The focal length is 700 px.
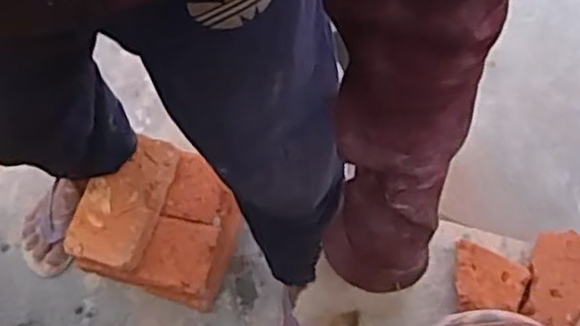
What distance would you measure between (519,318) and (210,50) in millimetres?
632

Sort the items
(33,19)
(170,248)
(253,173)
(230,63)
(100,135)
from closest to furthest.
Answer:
(33,19)
(230,63)
(253,173)
(100,135)
(170,248)

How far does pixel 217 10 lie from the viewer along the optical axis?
1.525 ft

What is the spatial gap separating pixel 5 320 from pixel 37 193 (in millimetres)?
201

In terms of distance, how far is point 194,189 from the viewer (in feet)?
3.524

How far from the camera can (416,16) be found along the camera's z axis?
0.321 meters

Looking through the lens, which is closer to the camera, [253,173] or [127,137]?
[253,173]

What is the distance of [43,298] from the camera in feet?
3.703

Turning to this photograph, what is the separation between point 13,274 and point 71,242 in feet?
0.673

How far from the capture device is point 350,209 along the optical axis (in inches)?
17.73

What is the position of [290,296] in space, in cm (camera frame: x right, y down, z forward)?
(0.0, 19.7, 106.7)

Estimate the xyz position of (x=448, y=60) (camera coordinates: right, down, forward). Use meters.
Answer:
(0.079, -0.052, 0.345)

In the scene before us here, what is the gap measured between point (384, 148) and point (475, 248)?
2.381 ft

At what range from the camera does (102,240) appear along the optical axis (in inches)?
39.65

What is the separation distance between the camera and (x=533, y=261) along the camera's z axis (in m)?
1.065

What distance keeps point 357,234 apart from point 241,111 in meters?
0.150

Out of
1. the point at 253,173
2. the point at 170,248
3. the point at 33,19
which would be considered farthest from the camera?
the point at 170,248

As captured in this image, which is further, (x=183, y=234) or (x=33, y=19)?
(x=183, y=234)

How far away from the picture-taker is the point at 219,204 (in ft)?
3.513

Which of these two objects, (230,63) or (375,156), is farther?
(230,63)

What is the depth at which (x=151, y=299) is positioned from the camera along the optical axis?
1.128 metres

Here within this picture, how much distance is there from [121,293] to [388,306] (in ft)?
2.404

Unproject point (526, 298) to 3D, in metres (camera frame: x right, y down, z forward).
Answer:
(0.345, 0.196, 1.037)
